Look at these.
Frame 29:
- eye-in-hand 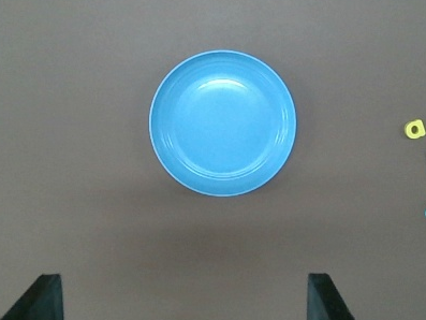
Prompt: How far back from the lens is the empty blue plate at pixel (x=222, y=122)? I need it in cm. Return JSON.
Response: {"value_cm": 57.6}

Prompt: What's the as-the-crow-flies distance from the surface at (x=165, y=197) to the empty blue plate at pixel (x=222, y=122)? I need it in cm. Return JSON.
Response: {"value_cm": 13.6}

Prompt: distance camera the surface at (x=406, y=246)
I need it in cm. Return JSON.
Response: {"value_cm": 60.6}

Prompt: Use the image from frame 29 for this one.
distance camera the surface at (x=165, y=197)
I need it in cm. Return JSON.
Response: {"value_cm": 60.4}

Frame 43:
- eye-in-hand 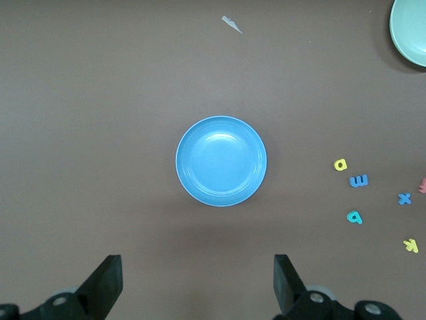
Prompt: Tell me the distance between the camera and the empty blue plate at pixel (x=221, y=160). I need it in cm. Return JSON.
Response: {"value_cm": 57.8}

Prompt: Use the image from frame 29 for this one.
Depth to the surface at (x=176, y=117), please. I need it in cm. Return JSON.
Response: {"value_cm": 57.4}

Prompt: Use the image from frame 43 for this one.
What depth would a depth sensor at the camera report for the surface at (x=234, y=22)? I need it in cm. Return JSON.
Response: {"value_cm": 55.4}

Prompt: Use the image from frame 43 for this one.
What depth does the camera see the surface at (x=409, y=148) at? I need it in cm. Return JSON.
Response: {"value_cm": 56.8}

